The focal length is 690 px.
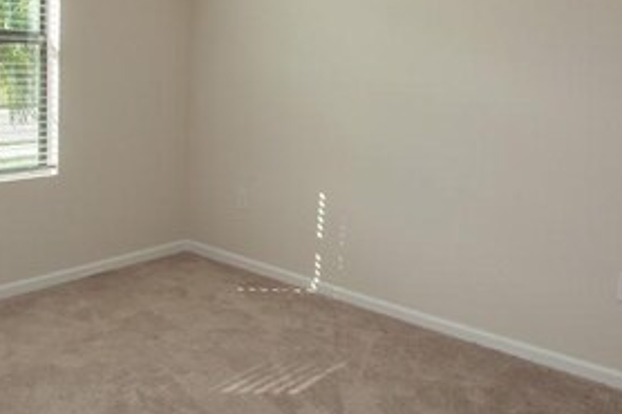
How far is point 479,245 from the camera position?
3207 millimetres

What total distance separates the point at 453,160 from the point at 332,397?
119cm

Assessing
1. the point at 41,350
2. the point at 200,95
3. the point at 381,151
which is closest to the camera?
the point at 41,350

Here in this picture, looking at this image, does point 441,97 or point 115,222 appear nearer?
point 441,97

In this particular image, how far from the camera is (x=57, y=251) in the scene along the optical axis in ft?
11.9

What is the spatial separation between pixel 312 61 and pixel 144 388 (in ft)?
6.01

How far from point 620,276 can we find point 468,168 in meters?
0.72

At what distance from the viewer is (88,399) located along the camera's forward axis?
2552mm

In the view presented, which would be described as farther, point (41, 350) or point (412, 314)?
point (412, 314)

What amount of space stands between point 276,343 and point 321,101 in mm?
1253

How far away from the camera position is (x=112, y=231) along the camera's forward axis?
391 cm

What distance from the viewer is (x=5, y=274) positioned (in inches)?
134

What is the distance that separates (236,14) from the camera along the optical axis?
385 centimetres

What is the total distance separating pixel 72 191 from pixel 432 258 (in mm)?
1890

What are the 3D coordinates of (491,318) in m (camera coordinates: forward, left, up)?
(3.24, -0.78, -0.48)

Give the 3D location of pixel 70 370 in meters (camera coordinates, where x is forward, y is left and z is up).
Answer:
(2.75, 0.96, -0.64)

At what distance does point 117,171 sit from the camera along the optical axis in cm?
385

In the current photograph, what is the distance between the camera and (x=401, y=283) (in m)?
3.48

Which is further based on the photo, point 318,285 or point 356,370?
point 318,285

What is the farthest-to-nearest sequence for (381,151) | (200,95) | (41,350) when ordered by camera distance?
(200,95)
(381,151)
(41,350)

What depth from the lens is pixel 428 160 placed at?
3289mm

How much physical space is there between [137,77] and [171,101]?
31 cm

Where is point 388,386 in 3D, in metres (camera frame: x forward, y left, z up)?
(2.83, -0.28, -0.67)
